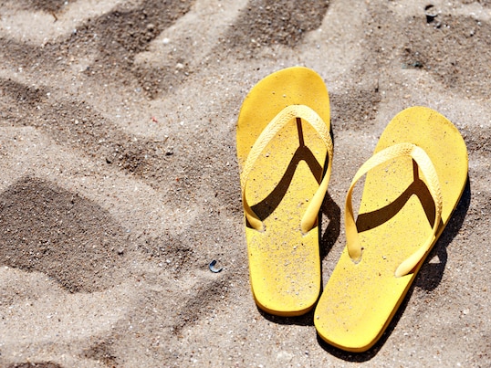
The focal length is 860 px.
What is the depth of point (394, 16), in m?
0.961
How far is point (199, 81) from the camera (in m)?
0.953
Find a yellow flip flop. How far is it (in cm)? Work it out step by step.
Location: (285, 186)
Endpoints: (283, 314), (287, 69)
Span in the image = sqrt((287 - 283)**2 + (314 - 69)**2) = 245 px
Actual span ~ 25.8 cm
Distance from the camera = focal length * actual span / span in the image = 860 * 25.8 / 245 = 90.6 cm
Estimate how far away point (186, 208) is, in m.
0.907
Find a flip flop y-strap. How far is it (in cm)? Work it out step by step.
Location: (432, 188)
Endpoints: (394, 274), (412, 144)
Span in the image = sqrt((412 - 394)**2 + (274 - 144)**2) = 131 px
Actual span ~ 13.2 cm
Distance from the camera = focal length * actual span / span in the image = 860 * 13.2 / 131 = 86.7 cm
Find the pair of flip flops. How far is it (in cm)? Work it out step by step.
Location: (300, 191)
Endpoints: (303, 68), (374, 341)
Span in the image = sqrt((374 - 303)**2 + (341 - 68)**2) = 282 px
Actual span ~ 29.3 cm
Distance from the camera = focal length * actual span / span in the image = 860 * 29.3 / 282 = 89.4 cm
